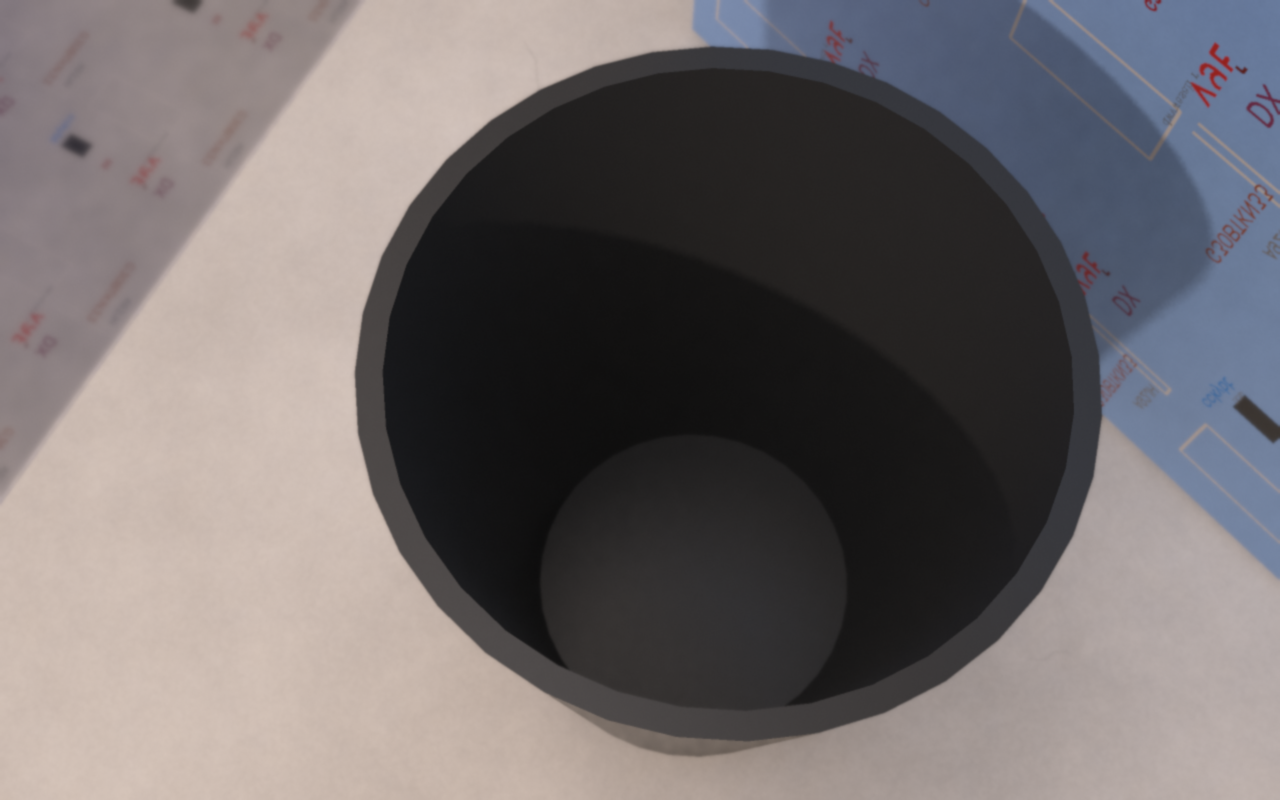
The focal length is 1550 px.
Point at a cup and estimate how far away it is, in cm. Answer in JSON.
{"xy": [727, 396], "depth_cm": 25.0}
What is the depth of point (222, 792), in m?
0.245
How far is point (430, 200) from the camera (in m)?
0.174
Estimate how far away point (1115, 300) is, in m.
0.241
